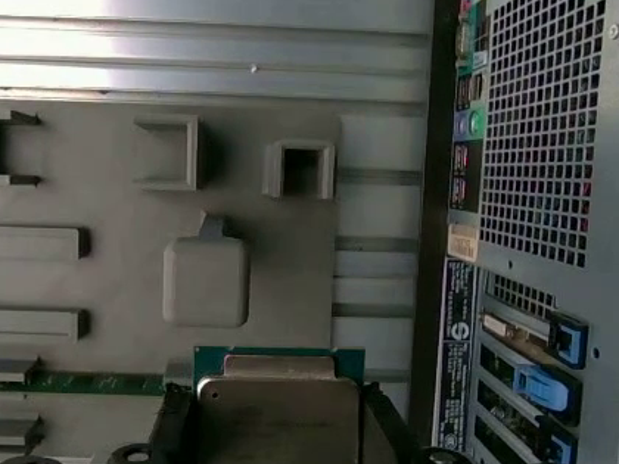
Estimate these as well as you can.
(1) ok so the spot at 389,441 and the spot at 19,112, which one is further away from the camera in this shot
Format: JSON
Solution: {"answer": "spot at 19,112"}
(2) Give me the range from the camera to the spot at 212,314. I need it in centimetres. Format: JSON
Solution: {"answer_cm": 19.4}
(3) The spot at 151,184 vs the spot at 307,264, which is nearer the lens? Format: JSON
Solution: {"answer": "spot at 151,184"}
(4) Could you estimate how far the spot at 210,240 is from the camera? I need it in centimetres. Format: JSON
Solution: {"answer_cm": 19.6}
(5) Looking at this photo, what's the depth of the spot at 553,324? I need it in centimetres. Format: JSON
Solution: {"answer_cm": 22.9}
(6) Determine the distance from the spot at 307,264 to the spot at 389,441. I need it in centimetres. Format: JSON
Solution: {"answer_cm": 21.6}
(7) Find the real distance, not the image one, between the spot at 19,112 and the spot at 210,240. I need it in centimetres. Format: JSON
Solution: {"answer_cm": 15.7}
